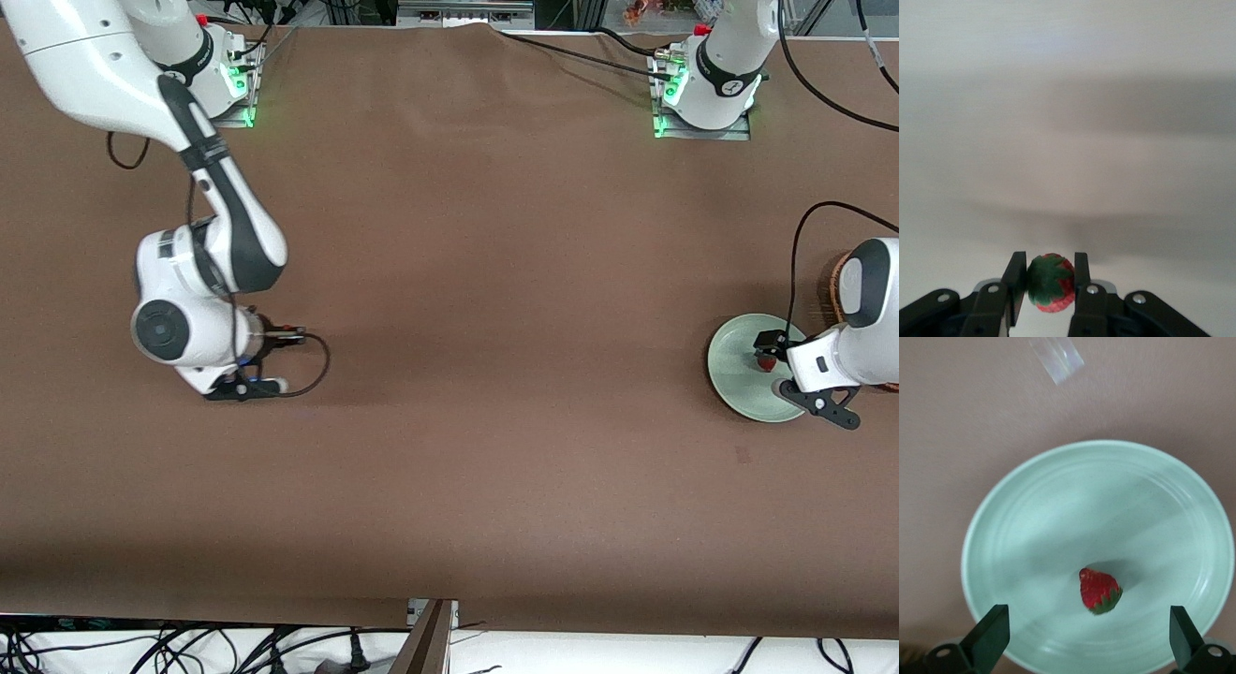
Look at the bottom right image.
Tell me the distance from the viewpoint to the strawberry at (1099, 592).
7.9 inches.

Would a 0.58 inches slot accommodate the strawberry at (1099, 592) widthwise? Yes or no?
No.

